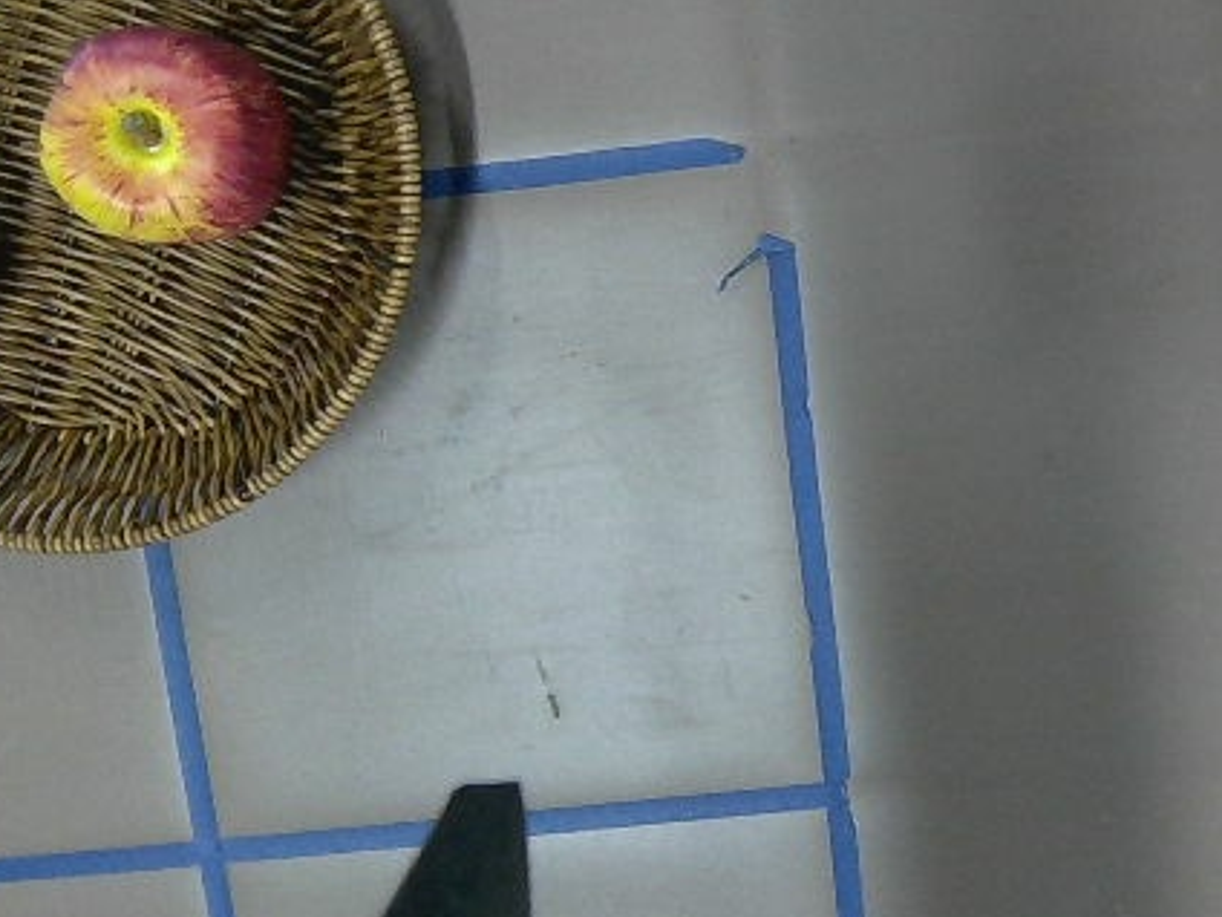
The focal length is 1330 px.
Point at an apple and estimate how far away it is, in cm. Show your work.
Pixel: (165, 131)
Opposite edges: (165, 30), (165, 240)
Size in pixels = 240 - 30 = 210 px
Actual size ~ 6.3 cm
Distance = focal length * actual size / size in pixels = 1330 * 6.3 / 210 = 39.9 cm
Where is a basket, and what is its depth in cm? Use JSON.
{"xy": [128, 390], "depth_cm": 47.2}
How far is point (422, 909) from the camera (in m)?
0.119
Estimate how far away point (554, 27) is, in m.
0.457
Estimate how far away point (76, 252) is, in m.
0.465
